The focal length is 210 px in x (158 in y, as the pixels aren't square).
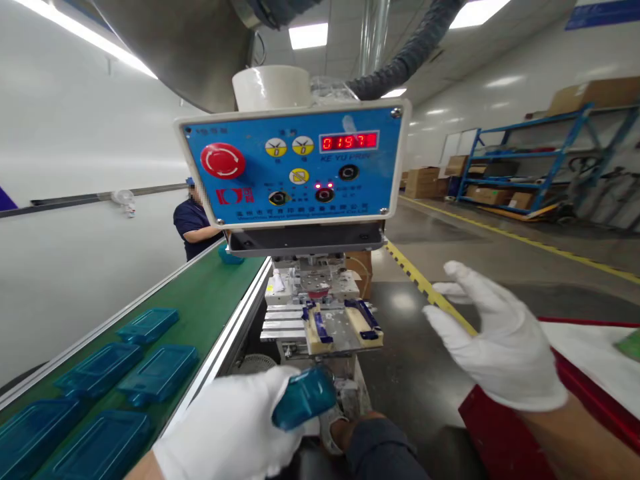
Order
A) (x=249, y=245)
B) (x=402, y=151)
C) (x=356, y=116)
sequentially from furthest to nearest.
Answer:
(x=249, y=245), (x=402, y=151), (x=356, y=116)

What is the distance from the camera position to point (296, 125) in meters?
0.187

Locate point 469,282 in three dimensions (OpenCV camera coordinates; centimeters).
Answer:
(13.0, 5.0, 19.6)

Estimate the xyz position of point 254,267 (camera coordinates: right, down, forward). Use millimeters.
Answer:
(-317, 174, 959)

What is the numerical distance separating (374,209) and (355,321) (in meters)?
0.372

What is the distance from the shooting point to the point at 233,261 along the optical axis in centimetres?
97.8

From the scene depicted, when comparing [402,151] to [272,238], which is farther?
[272,238]

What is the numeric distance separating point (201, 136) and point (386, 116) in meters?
0.168

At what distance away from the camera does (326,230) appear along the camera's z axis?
0.995ft

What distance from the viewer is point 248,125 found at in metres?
0.182

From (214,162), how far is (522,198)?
19.829ft

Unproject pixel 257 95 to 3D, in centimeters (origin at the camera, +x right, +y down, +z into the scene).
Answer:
(-6.9, -21.0, 22.4)

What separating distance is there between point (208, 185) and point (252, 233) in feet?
0.368

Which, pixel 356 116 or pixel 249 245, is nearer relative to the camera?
pixel 356 116

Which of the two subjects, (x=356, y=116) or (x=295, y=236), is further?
(x=295, y=236)

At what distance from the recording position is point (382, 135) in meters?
0.199

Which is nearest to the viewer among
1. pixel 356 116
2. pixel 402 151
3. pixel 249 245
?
pixel 356 116

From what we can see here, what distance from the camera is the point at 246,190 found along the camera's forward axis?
21.4cm

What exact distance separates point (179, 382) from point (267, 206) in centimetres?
52.1

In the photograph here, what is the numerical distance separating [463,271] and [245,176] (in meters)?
0.240

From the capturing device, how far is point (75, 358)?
444mm

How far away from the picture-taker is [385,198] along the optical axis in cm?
23.5

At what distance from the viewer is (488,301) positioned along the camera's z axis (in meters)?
0.190
